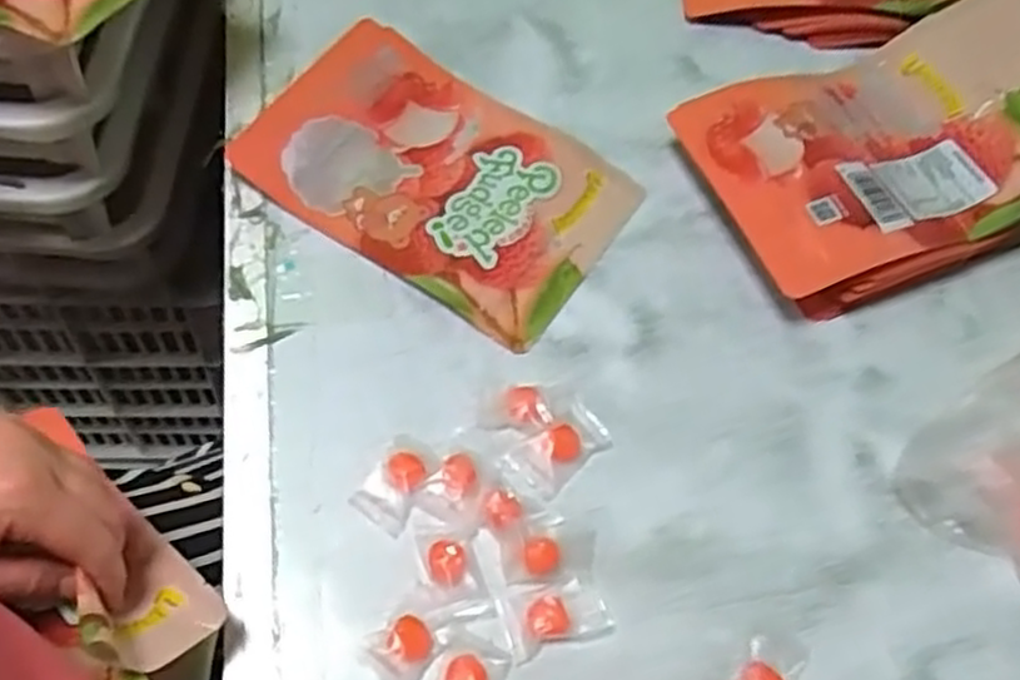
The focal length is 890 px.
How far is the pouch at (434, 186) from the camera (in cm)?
57.5
